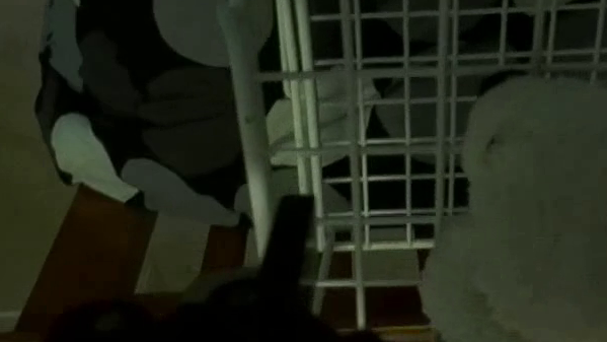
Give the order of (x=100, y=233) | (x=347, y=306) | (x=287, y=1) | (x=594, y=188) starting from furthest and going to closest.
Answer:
(x=100, y=233), (x=347, y=306), (x=287, y=1), (x=594, y=188)

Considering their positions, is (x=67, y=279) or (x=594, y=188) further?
(x=67, y=279)

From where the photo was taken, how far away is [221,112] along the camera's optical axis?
0.622 metres

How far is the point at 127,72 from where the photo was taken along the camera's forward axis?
65.8cm

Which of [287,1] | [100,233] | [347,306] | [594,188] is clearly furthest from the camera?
[100,233]

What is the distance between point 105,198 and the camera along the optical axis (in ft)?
2.545

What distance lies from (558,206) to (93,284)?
54.6 centimetres

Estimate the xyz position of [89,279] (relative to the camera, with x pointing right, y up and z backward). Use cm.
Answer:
(-18.4, -9.4, -67.4)

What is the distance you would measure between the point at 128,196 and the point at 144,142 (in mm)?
86

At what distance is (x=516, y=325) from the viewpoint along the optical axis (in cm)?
19.3

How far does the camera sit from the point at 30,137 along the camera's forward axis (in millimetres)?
1661

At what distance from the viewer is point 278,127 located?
616 millimetres

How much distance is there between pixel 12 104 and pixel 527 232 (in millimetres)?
1565

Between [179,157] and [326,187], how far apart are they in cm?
13.4

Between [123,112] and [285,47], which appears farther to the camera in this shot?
[123,112]

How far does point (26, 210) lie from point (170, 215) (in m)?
1.175

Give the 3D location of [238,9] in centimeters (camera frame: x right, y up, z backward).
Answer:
(-1.8, 4.7, -21.6)

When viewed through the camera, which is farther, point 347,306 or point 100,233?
point 100,233

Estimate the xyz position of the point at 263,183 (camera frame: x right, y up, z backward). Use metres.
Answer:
(-0.012, -0.004, -0.243)

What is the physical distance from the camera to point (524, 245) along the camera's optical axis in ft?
0.637

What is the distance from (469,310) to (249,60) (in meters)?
0.096

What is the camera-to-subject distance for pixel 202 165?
0.646 metres

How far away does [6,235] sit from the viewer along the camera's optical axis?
1834 mm
